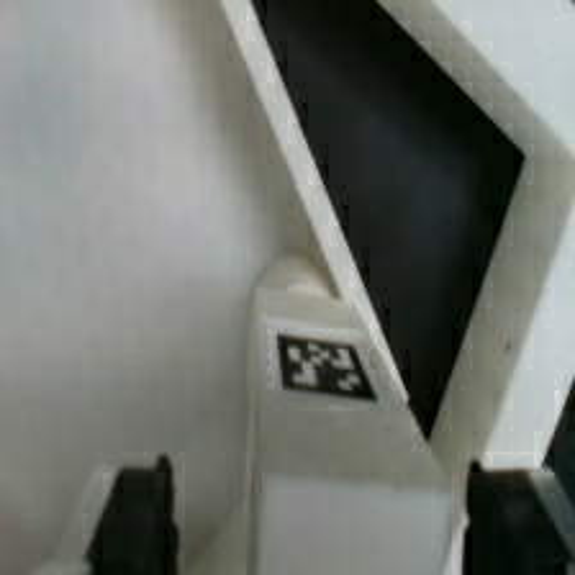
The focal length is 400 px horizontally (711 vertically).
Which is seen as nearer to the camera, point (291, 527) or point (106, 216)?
point (291, 527)

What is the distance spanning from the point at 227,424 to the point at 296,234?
4.9 cm

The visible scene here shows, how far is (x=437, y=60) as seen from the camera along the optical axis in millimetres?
145

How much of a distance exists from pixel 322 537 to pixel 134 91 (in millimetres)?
111

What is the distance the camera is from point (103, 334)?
0.485 ft

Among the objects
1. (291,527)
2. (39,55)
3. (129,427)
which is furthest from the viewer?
(129,427)

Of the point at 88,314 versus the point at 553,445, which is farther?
the point at 553,445

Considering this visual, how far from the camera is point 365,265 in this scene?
156 mm

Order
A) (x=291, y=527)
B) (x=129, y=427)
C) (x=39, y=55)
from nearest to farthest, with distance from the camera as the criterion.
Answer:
(x=291, y=527) < (x=39, y=55) < (x=129, y=427)

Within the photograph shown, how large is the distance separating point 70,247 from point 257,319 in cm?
8.0

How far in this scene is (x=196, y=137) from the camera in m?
0.14

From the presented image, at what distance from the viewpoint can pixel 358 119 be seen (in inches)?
5.85

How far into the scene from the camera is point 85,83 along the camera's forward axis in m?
0.14

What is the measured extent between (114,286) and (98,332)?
1.1 cm

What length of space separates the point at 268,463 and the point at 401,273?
0.11 m

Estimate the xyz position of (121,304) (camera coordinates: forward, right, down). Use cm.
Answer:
(14.7, -6.1, 0.4)

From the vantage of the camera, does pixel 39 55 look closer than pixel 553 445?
Yes

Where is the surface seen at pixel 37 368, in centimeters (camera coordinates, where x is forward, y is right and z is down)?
(14.7, -9.2, 1.7)

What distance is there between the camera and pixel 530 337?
0.436ft

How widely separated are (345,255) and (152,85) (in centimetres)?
7.3

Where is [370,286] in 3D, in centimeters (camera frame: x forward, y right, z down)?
(15.7, 3.1, 0.1)

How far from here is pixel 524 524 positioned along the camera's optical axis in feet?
0.23

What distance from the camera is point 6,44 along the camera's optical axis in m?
0.13
